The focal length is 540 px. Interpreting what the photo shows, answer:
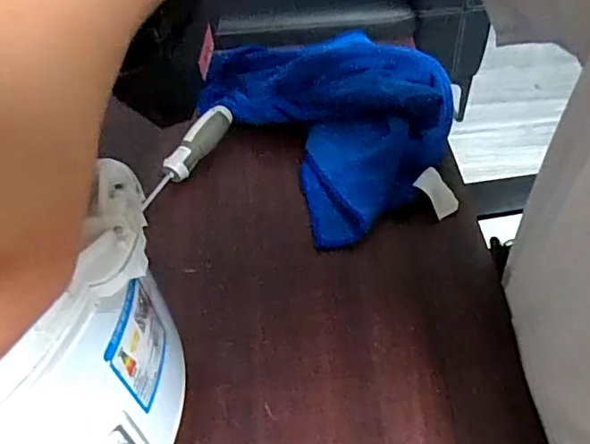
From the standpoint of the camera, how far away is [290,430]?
339 mm

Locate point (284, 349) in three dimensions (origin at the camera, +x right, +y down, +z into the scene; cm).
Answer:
(-0.7, 8.9, 37.9)

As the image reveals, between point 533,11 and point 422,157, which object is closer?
point 533,11

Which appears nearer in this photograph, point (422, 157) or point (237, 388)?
point (237, 388)

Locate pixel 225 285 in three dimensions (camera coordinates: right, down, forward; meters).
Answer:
(-0.054, 0.049, 0.420)

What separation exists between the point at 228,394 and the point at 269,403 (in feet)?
0.09

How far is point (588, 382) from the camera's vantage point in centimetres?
26.3

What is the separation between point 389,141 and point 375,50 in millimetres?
109

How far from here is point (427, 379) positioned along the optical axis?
14.02 inches

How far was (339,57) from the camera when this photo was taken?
0.51 meters

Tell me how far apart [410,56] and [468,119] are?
133.4 centimetres

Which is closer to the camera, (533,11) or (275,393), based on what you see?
(533,11)

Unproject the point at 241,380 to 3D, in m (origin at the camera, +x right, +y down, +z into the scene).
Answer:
(-0.036, 0.106, 0.363)

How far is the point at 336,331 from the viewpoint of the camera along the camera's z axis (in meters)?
0.39

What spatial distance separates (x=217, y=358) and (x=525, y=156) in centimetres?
138.3

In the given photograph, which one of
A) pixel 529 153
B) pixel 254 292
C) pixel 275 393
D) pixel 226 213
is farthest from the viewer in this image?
pixel 529 153

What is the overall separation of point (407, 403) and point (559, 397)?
0.295ft

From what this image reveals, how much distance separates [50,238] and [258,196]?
332 millimetres

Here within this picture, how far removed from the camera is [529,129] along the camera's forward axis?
162.8 cm

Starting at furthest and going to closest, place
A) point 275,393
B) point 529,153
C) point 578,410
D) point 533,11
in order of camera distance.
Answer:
point 529,153, point 275,393, point 533,11, point 578,410

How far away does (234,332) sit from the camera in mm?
389

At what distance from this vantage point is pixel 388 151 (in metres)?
0.46

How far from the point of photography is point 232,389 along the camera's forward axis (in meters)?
0.36
